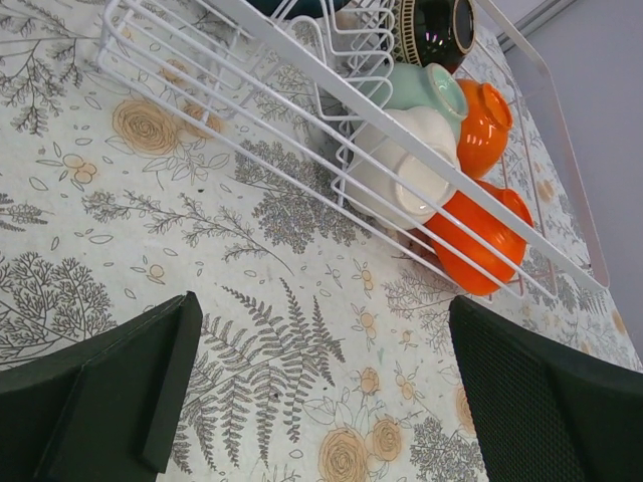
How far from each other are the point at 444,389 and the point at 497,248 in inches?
4.86

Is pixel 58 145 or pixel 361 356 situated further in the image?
pixel 361 356

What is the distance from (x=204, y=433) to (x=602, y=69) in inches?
34.45

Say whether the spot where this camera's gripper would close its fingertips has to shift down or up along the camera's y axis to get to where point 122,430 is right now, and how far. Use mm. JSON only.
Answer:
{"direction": "down", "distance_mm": 21}

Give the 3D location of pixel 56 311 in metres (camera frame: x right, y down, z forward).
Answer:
(-0.121, 0.032, 0.198)

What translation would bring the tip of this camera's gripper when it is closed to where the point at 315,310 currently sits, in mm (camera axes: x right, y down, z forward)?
(-4, 27, 146)

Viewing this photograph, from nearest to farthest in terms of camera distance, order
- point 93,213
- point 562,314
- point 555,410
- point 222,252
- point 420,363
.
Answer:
point 555,410
point 93,213
point 222,252
point 420,363
point 562,314

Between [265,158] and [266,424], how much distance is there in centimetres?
18.3

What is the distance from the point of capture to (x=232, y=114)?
1.018 feet

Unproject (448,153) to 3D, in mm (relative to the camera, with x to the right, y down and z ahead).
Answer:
(94, -65, 317)

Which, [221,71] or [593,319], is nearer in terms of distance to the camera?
[221,71]

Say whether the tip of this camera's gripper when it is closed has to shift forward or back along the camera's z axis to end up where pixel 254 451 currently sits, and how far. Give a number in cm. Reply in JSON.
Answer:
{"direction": "forward", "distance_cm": 8.1}

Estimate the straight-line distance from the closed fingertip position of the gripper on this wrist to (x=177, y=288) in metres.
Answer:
0.120

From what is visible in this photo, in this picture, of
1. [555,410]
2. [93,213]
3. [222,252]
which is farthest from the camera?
[222,252]

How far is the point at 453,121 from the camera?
35.1 cm

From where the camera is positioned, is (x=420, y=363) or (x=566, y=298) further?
(x=566, y=298)

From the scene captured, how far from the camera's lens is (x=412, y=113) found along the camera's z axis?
0.321 metres

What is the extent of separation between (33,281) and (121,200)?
0.203 feet

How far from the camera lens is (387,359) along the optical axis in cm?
31.9

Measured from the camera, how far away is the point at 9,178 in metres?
0.207

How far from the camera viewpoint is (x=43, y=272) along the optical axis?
20.1cm

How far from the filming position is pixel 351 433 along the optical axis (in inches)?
10.79

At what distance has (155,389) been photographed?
11.1cm

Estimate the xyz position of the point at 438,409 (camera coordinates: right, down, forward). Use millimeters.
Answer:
(92, 132, 334)

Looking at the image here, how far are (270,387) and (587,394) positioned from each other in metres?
0.206

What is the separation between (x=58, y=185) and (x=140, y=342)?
0.516ft

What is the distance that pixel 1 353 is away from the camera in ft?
0.588
